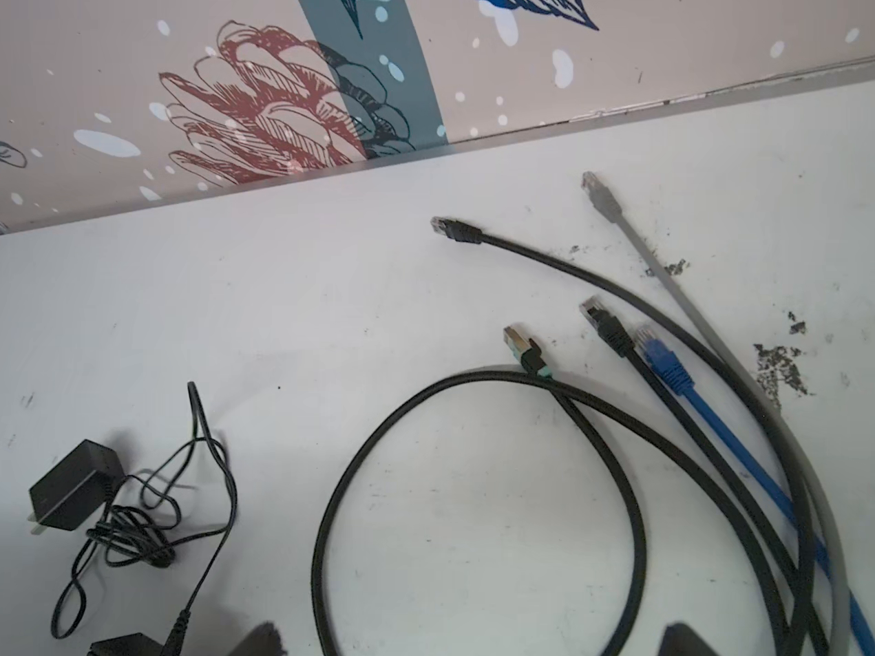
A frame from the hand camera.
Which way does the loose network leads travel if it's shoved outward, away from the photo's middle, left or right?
right
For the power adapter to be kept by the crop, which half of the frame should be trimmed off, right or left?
right
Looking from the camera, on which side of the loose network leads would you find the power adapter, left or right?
left
